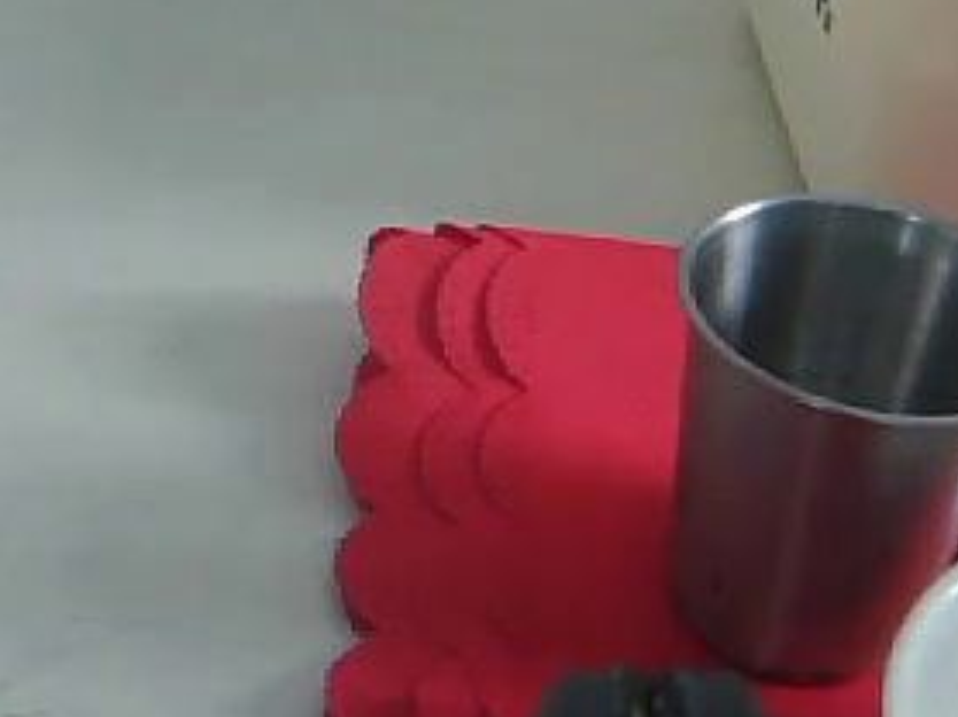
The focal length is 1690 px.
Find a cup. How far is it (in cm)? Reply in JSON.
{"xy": [856, 432], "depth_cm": 29.6}
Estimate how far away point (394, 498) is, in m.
0.374
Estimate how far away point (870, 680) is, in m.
0.345
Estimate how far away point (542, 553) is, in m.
0.363
